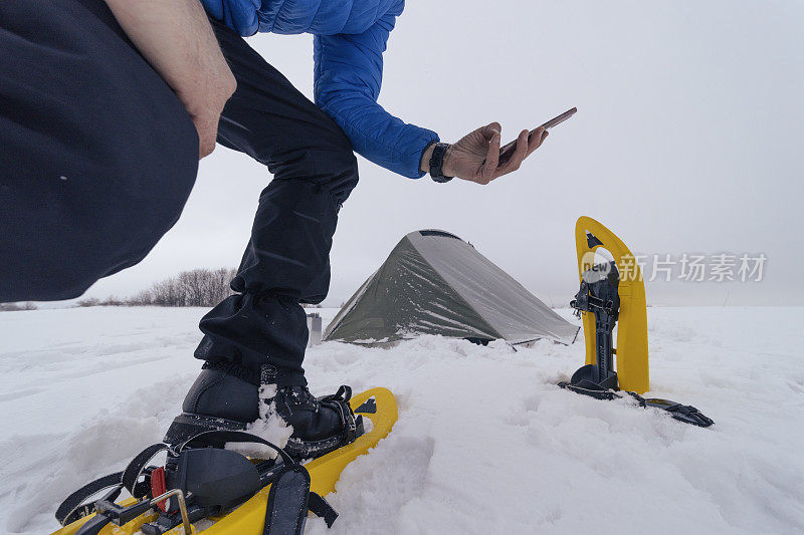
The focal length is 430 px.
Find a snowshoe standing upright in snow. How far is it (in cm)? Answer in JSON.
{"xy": [613, 310], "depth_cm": 107.7}
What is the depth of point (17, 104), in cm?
28.7
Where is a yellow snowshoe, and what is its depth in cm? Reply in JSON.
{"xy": [225, 485], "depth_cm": 49.1}
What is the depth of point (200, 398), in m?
0.602
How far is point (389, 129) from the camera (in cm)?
75.9
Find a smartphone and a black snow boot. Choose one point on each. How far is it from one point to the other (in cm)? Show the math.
Smartphone: at (546, 125), depth ≈ 65.5 cm
Black snow boot: at (246, 404), depth ≈ 61.4 cm
Offset across the image ≈ 60.3 cm
Depth offset = 65.5 - 61.4 = 4.1 cm
Total distance = sqrt(offset across the image^2 + depth offset^2) = sqrt(60.3^2 + 4.1^2) = 60.4 cm
